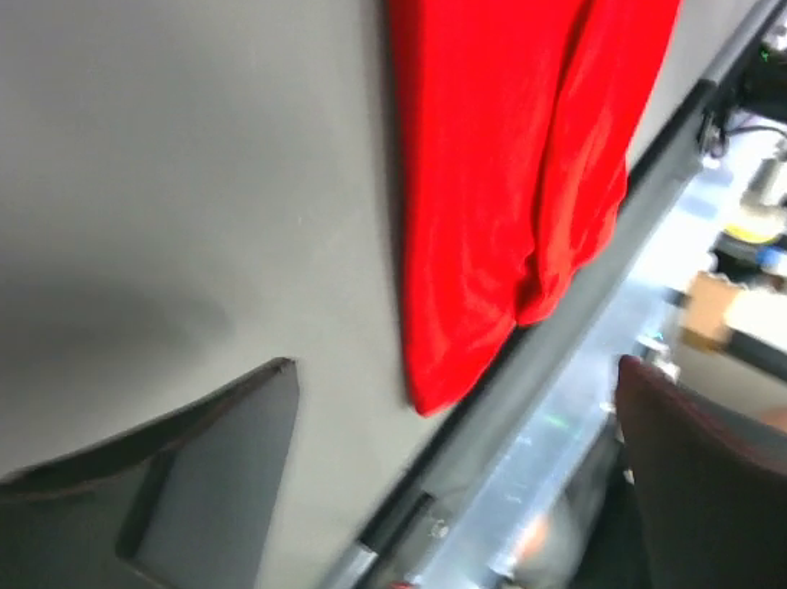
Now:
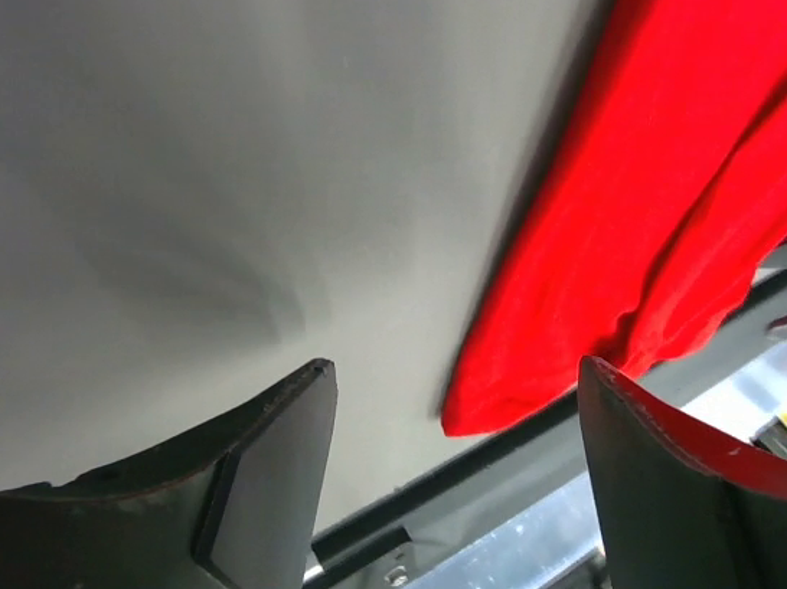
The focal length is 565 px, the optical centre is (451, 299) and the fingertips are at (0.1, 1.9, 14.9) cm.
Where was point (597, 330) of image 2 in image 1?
[510, 279]
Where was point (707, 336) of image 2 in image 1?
[609, 229]
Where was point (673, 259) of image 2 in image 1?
[545, 199]
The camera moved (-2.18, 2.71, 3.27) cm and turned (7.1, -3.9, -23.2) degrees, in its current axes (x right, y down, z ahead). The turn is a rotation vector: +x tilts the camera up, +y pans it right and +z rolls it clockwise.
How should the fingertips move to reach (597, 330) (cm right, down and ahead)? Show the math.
Same point in image 1: (510, 279)
Lens distortion: small
Without the rotation = (510, 279) rotated by (-7.1, 3.9, 23.2) degrees = (538, 381)
Parallax in x = 538 - 597 = -59 px
Pixels from centre = 538 - 451 = 87 px
Depth = (focal length · move right - pixels from centre · move ahead) / parallax = (565 · (-2.18) - 87 · 3.27) / (-59) = (-1231.7 - 284.49) / (-59) = -1516.19 / (-59) = 25.7 cm
Right of the camera = (x - centre x) · depth / focal length = (597 - 451) · 25.7 / 565 = 6.6 cm
Down from the camera = (y - centre y) · depth / focal length = (330 - 299) · 25.7 / 565 = 1.4 cm
Offset = (right, down, depth) - fingertips = (6.6, 1.4, 25.7) - (0.1, 1.9, 14.9) = (6.5, -0.5, 10.8) cm
Would the fingertips close on that exact spot? no
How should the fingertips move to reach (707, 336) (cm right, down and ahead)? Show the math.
Same point in image 1: (609, 229)
Lens distortion: small
Without the rotation = (609, 229) rotated by (-7.1, 3.9, 23.2) degrees = (651, 374)
Parallax in x = 651 - 707 = -56 px
Pixels from centre = 651 - 451 = 200 px
Depth = (focal length · move right - pixels from centre · move ahead) / parallax = (565 · (-2.18) - 200 · 3.27) / (-56) = (-1231.7 - 654) / (-56) = -1885.7 / (-56) = 33.7 cm
Right of the camera = (x - centre x) · depth / focal length = (707 - 451) · 33.7 / 565 = 15.3 cm
Down from the camera = (y - centre y) · depth / focal length = (336 - 299) · 33.7 / 565 = 2.2 cm
Offset = (right, down, depth) - fingertips = (15.3, 2.2, 33.7) - (0.1, 1.9, 14.9) = (15.2, 0.3, 18.8) cm
Would the fingertips close on that exact spot? no
